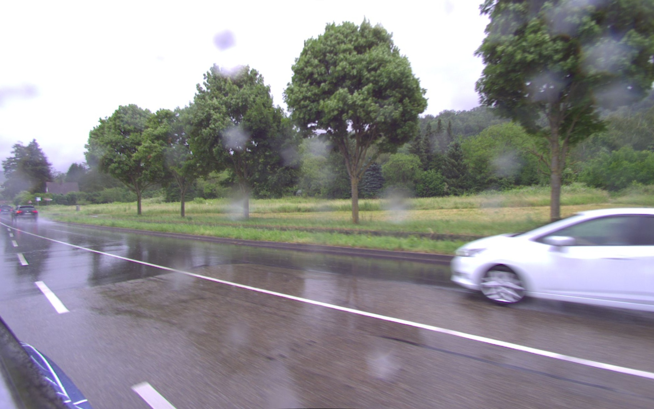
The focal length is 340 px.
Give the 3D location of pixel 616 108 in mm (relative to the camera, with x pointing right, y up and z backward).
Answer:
(10831, 3380, -12484)

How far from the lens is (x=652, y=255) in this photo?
13.5 feet

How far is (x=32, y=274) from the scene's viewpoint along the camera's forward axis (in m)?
7.89

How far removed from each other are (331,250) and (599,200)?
40105mm

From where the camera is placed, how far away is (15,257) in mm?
10628

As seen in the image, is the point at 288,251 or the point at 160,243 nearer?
the point at 288,251

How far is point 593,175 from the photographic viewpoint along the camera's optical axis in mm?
51844

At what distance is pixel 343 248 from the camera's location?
37.7ft

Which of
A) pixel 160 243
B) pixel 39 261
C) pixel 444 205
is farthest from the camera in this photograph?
pixel 444 205

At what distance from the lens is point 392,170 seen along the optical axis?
6715cm

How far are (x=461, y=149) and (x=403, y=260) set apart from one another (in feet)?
196

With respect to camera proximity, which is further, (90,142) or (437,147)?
(437,147)

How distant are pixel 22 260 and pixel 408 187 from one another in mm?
65440

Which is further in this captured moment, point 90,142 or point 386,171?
point 386,171

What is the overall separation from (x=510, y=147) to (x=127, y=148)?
197ft

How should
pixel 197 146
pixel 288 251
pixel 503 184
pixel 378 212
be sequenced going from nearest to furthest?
pixel 288 251, pixel 197 146, pixel 378 212, pixel 503 184

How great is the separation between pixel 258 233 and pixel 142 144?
67.4 ft

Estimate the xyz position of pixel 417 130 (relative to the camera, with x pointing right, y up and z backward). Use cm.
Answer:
(495, 369, -1770)

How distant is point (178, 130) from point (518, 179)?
205 feet

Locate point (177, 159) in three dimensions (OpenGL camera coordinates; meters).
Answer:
(-13.82, 4.07, -32.50)

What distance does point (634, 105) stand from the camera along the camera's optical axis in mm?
11787

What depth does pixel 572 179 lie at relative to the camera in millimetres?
47033

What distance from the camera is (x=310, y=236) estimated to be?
13.8m
